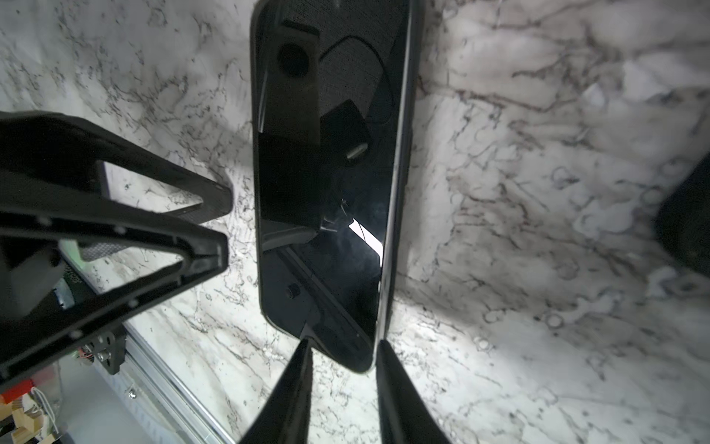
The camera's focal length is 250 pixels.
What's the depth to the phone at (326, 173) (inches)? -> 4.2
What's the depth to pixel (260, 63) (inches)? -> 4.2
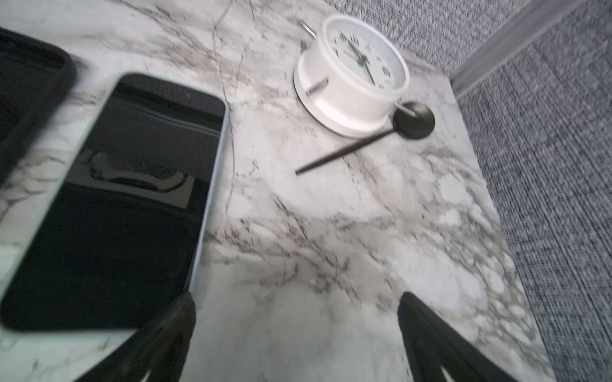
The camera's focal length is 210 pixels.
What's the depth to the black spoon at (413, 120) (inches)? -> 10.4
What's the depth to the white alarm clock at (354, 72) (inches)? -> 7.7
